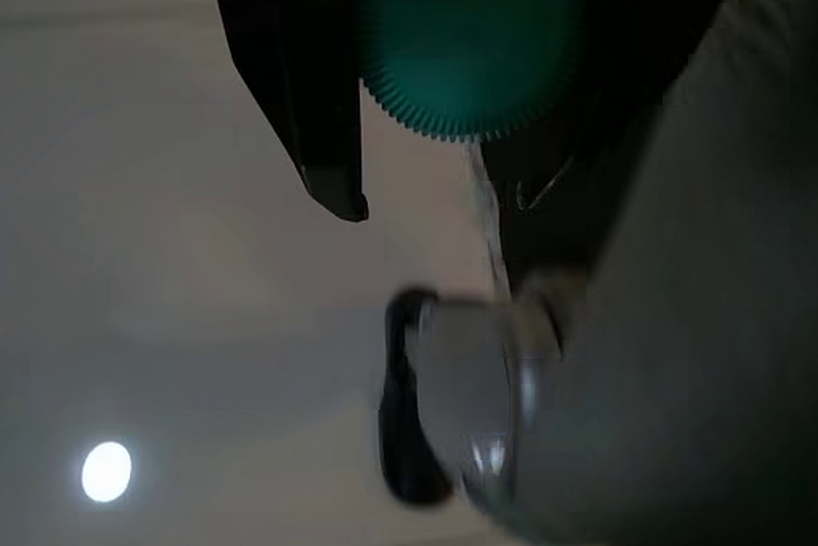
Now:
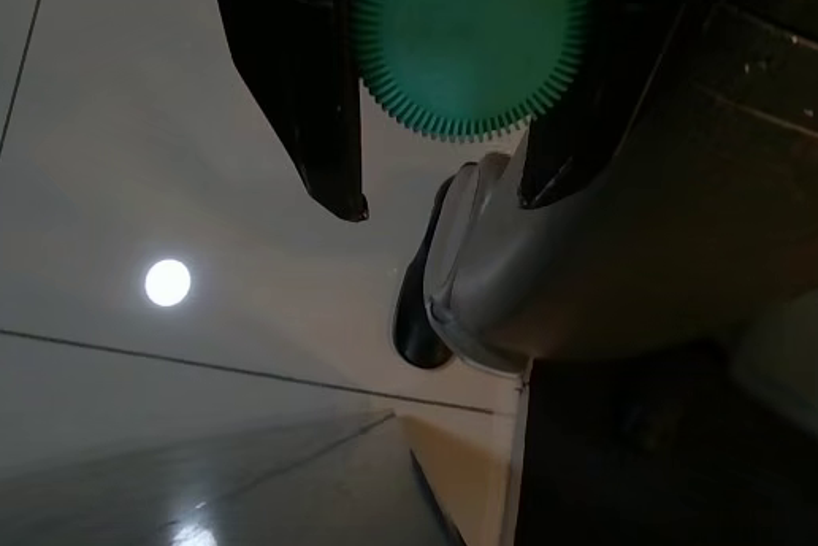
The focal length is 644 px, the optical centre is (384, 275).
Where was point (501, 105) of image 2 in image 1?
on the gripper
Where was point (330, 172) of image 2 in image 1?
on the gripper
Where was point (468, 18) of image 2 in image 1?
moved
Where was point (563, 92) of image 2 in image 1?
on the gripper
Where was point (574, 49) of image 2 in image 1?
on the gripper
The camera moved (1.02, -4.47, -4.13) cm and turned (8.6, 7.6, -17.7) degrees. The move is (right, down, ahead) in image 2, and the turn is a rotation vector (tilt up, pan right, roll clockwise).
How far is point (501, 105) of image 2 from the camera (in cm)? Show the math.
Match in image 1: it moves with the camera, so can't triangulate
Depth by eye ≈ 7.8 cm
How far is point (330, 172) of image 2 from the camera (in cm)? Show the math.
Match in image 1: it moves with the camera, so can't triangulate
Depth by eye ≈ 8.8 cm
